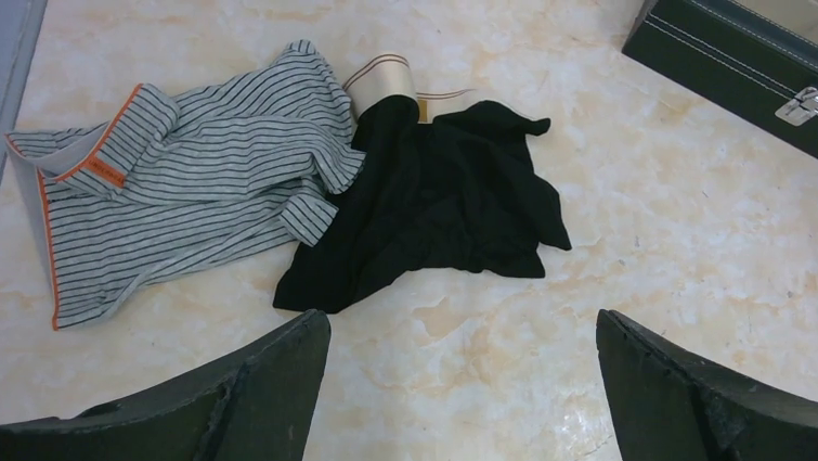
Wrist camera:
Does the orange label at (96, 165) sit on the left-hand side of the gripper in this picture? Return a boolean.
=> True
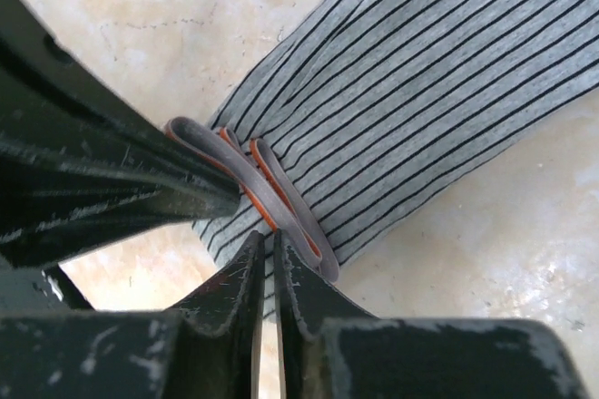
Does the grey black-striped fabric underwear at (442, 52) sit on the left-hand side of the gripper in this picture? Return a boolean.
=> False
